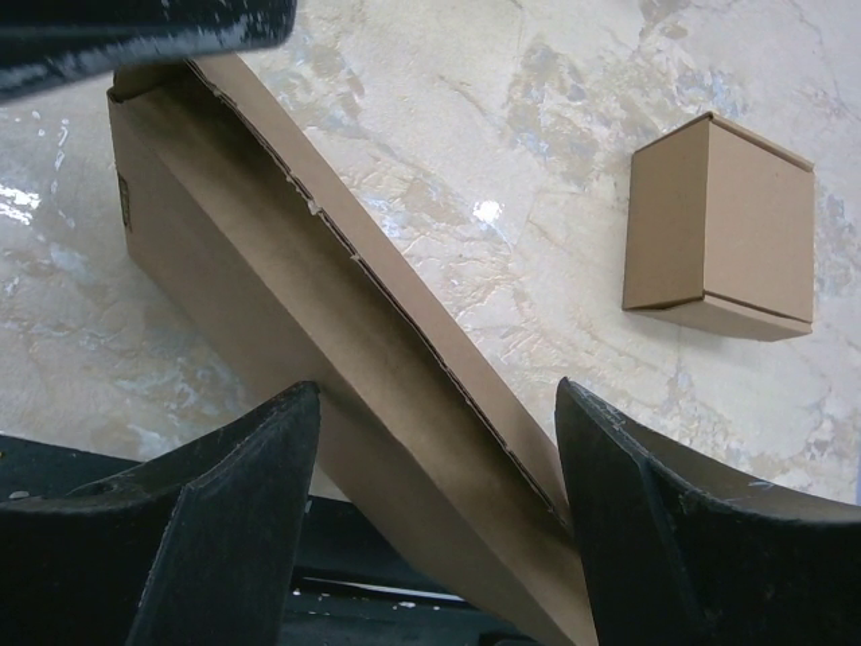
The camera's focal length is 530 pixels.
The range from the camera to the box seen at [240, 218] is 12.0 cm.
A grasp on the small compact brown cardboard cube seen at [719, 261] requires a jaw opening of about 11.7 cm.
